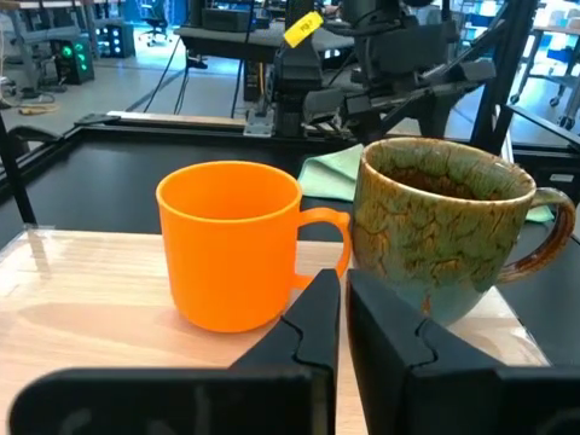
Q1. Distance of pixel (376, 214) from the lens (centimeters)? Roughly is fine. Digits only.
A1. 18

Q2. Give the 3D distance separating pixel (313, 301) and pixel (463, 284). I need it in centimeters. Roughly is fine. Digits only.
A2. 12

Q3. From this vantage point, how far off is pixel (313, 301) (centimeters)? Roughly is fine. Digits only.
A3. 8

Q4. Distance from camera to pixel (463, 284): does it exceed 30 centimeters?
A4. No

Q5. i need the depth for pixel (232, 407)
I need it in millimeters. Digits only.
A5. 36

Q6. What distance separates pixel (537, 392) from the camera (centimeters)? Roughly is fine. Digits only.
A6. 3

